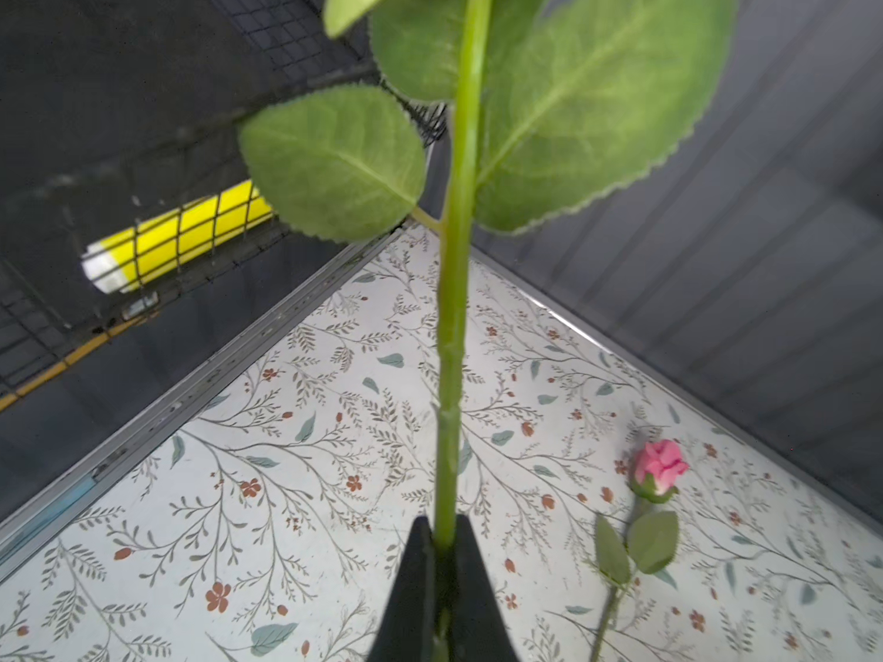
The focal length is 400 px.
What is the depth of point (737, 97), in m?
0.37
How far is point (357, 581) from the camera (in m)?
0.33
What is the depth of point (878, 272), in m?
0.39
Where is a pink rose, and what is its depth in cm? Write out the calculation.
Pixel: (659, 465)
Opposite edges: (642, 497), (674, 442)
Apparent size = √((674 − 642)² + (497 − 442)²) = 64 px
True size ≈ 6.5 cm
Distance = focal length × true size ÷ apparent size = 400 × 6.5 ÷ 64 = 40.6 cm
